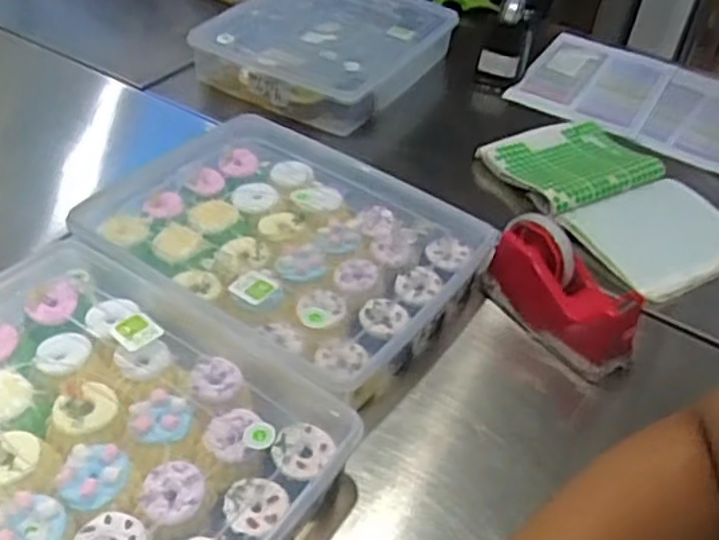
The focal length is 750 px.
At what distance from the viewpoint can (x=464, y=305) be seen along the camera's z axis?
0.82 m

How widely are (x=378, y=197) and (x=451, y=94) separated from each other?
46.1 cm

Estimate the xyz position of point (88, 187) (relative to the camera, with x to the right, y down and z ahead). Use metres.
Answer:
(-0.396, -0.120, 1.095)

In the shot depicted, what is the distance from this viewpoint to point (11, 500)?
527 millimetres

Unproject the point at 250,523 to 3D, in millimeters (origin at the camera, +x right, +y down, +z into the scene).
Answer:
(-80, 185, 548)

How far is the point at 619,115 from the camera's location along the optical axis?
3.959 feet

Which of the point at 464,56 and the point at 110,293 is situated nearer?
the point at 110,293

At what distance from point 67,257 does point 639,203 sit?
710mm

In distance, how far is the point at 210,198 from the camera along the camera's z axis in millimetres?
839

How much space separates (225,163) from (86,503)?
1.477ft

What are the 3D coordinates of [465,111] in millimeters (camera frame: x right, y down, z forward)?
(174, -259, 1226)

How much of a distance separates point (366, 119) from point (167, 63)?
0.60m

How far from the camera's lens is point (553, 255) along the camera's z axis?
2.451 ft

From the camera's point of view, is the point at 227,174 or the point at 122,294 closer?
the point at 122,294

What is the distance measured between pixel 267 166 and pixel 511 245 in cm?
29.6

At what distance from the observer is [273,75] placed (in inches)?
40.67

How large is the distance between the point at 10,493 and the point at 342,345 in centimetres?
29.3

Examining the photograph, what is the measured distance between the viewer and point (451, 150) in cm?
121.7

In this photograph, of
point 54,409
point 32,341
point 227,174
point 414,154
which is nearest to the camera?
point 54,409

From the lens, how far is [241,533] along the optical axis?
543 mm

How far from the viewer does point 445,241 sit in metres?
0.81

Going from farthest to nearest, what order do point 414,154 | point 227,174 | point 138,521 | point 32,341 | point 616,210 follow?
point 414,154
point 616,210
point 227,174
point 32,341
point 138,521

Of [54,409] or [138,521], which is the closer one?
[138,521]
